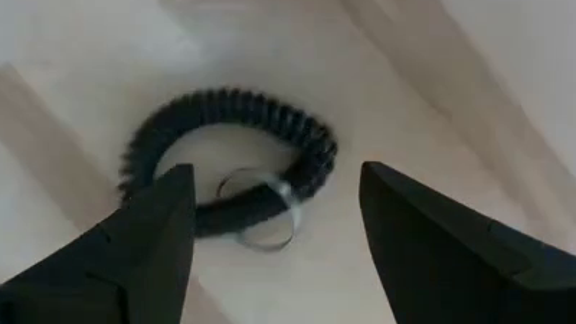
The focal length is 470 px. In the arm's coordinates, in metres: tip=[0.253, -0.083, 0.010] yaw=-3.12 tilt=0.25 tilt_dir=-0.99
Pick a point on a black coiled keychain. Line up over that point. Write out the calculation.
Black coiled keychain: pixel (231, 146)
Where the gripper would land: (289, 171)
Offset right in the picture ~ -0.016 m
Offset up in the picture ~ 0.005 m
Picture right, in the arm's axes = (cos(yaw), sin(yaw)) = (cos(-3.12), sin(-3.12)) = (-1.000, -0.022)
Picture up, in the arm's axes = (-sin(yaw), cos(yaw)) = (0.022, -1.000)
Move = offset right * picture right + offset up * picture up = -0.016 * (-1.000, -0.022) + 0.005 * (0.022, -1.000) = (0.016, -0.005) m
New position = tip + move = (0.253, -0.083) + (0.016, -0.005) = (0.269, -0.088) m
Length of the move = sqrt(0.016**2 + (-0.005)**2) = 0.017 m
Lined up before moving (within 0.02 m)? 0.017 < 0.02, so yes
